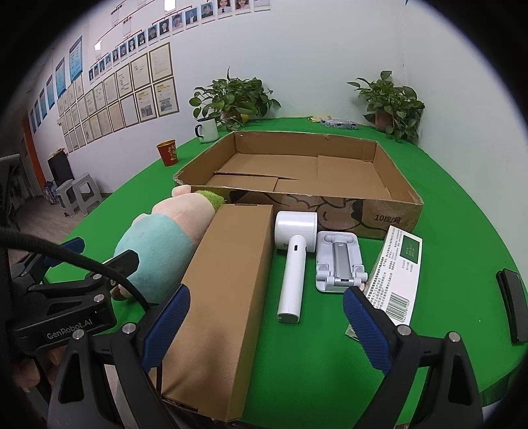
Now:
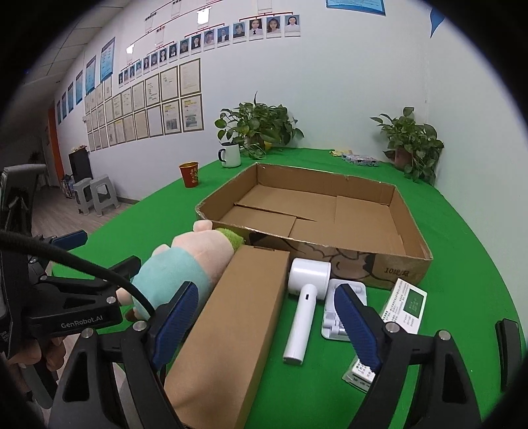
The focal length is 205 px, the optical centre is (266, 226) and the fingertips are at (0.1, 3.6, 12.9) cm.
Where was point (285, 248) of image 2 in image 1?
[268, 202]
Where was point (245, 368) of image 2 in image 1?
[235, 332]
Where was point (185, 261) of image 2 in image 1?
[163, 224]
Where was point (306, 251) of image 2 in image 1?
[290, 204]
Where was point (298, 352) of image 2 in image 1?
[294, 308]
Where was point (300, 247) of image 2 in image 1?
[283, 200]
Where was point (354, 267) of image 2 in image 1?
[342, 216]
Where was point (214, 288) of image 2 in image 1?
[196, 250]
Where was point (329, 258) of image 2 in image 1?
[315, 208]
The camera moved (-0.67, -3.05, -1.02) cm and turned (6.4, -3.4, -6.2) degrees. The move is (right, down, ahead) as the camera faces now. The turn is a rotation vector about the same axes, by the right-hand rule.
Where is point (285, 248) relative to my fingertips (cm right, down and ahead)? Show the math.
Same point in image 1: (268, 202)
Lens distortion: small
Without the rotation = (268, 202) rotated by (-6.4, 3.4, 6.2) degrees = (281, 226)
Disparity in y = 226 - 248 = -22 px
Pixels from centre = 226 - 226 = 0 px
Depth = (focal length * move down - pixels from centre * move ahead) / disparity = (205 * (-3.05) - 0 * (-1.02)) / (-22) = (-625.25 - 0) / (-22) = -625.25 / (-22) = 28.4 cm
Right of the camera = (x - centre x) * depth / focal length = (285 - 266) * 28.4 / 205 = 2.6 cm
Down from the camera = (y - centre y) * depth / focal length = (248 - 226) * 28.4 / 205 = 3.0 cm
Offset = (right, down, depth) - fingertips = (2.6, 3.0, 28.4) - (0.1, 3.6, 12.9) = (2.5, -0.6, 15.5) cm
Is that point where the fingertips would close? no
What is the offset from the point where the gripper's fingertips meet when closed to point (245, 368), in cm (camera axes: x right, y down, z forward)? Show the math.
Same point in image 1: (235, 332)
Lens distortion: too large to triangulate
Depth ~ 14.6 cm
Right of the camera ~ -1.8 cm
Down from the camera ~ 12.4 cm
Offset = (right, down, depth) - fingertips = (-1.8, 12.4, 14.6) - (0.1, 3.6, 12.9) = (-1.9, 8.8, 1.7) cm
Is that point where the fingertips would close? no
